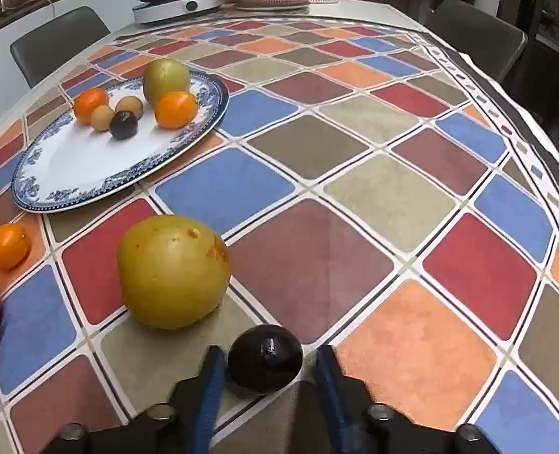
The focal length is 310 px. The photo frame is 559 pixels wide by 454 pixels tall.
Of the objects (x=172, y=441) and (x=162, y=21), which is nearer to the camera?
(x=172, y=441)

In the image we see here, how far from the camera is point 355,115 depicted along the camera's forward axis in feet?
0.831

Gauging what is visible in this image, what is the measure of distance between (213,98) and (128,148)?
8.4 centimetres

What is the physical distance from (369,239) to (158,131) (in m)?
0.190

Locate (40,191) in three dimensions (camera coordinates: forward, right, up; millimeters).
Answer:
(194, -191, 37)

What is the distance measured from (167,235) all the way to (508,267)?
190 millimetres

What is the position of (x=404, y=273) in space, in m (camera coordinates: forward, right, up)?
(0.151, 0.065, -0.023)

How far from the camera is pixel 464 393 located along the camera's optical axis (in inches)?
4.25

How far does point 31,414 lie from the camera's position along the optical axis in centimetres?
9.7

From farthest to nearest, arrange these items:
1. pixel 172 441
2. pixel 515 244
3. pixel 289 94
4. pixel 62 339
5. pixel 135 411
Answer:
pixel 289 94, pixel 515 244, pixel 62 339, pixel 135 411, pixel 172 441

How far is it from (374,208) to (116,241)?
157mm

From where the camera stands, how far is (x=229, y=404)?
0.110 meters

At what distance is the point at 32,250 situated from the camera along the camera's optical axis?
0.167m

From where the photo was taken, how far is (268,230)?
169mm

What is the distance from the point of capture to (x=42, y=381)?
0.362 ft

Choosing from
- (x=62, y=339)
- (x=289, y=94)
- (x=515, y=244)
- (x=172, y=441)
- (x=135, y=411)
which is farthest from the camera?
(x=289, y=94)

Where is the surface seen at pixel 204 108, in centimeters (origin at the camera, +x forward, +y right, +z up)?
(24.4, -6.2, 10.3)

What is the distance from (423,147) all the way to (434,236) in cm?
9.5

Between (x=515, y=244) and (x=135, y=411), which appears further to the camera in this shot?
(x=515, y=244)

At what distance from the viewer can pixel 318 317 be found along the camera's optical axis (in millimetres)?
136

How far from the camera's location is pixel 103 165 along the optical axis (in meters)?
0.215

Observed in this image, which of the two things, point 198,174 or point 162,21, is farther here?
point 162,21

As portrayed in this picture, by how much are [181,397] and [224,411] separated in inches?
1.57
